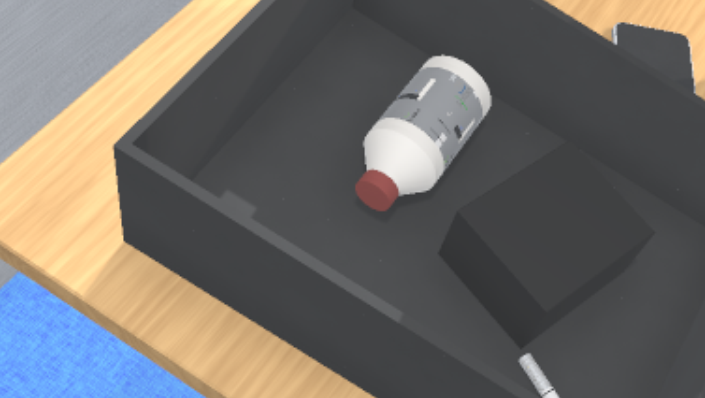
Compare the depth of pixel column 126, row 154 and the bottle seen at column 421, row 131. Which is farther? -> bottle seen at column 421, row 131
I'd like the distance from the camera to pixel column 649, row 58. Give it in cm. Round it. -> 92
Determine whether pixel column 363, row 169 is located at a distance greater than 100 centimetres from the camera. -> No
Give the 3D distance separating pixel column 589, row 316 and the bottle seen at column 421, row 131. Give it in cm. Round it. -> 19
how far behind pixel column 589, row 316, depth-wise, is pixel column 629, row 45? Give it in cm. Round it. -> 15
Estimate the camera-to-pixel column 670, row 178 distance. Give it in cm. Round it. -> 82
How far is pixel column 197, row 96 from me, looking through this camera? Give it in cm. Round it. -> 70
